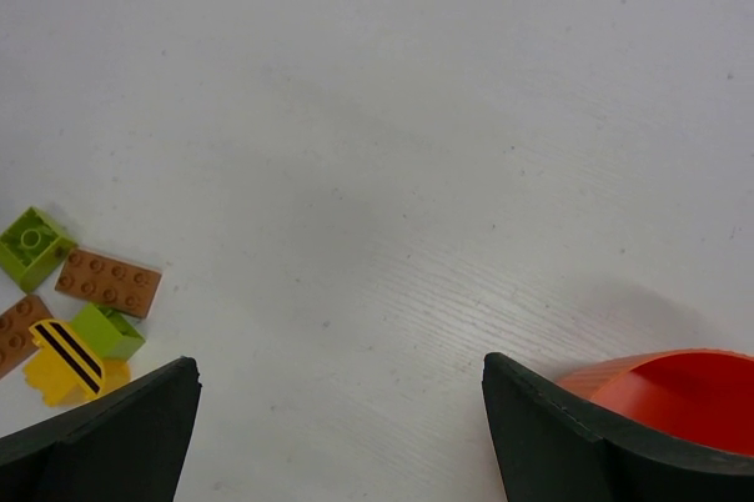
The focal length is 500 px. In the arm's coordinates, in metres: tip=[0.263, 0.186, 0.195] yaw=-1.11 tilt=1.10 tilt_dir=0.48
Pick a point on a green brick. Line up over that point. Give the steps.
Green brick: pixel (34, 244)
Where the gripper would land: (357, 393)
Gap right in the picture ≈ -0.218 m
Gap up in the picture ≈ 0.099 m
Picture right, in the arm's axes = (cos(yaw), sin(yaw)) = (cos(-1.11), sin(-1.11)) = (0.445, -0.896)
Picture up, in the arm's axes = (-sin(yaw), cos(yaw)) = (0.896, 0.445)
Move = gap right * picture right + gap up * picture up = -0.218 * (0.445, -0.896) + 0.099 * (0.896, 0.445) = (-0.008, 0.239) m
Goal = tip + move = (0.263, 0.186) + (-0.008, 0.239) = (0.255, 0.425) m
Distance to move = sqrt((-0.008)^2 + 0.239^2) = 0.239 m
Lined up to begin with (within 0.02 m)? 0.239 >= 0.02, so no
